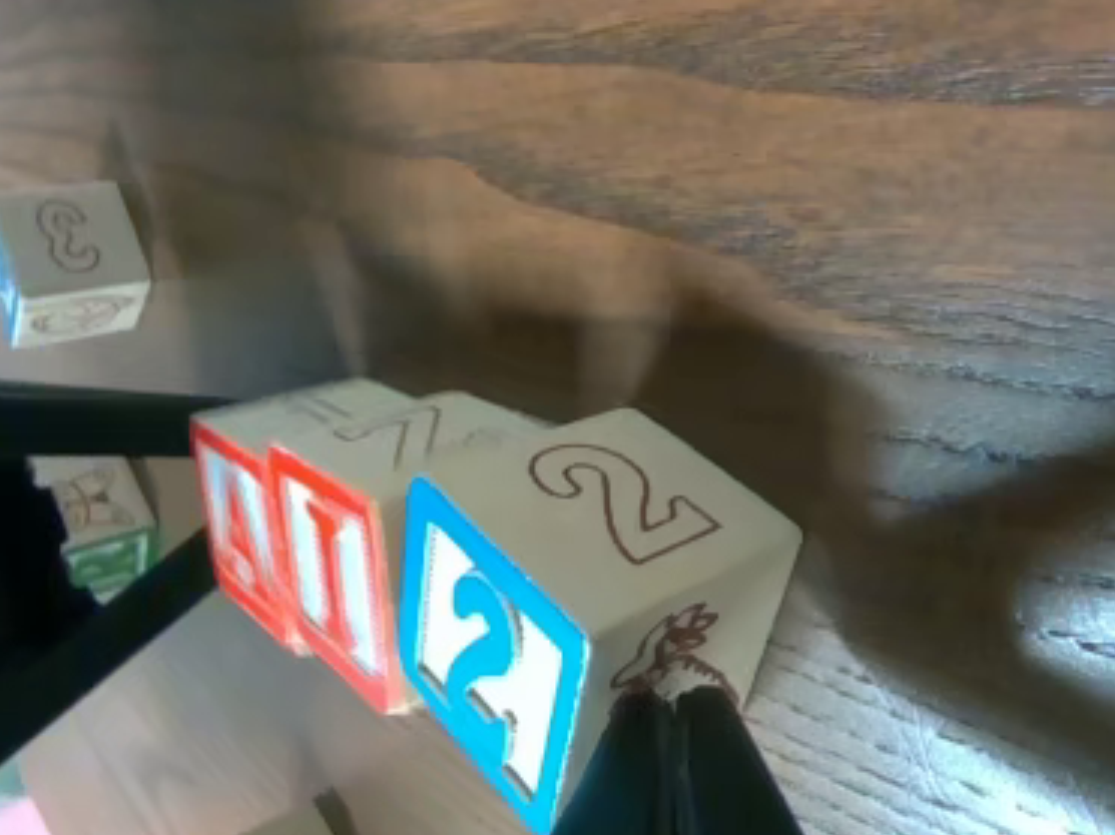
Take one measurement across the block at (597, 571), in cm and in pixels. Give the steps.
Physical size ≈ 4.2 cm
Edges: (421, 694), (733, 478)
Size in the image = sqrt((733 - 421)^2 + (694 - 478)^2) = 379 px
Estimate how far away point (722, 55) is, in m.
0.097
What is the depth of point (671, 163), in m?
0.105
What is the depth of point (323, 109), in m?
0.160
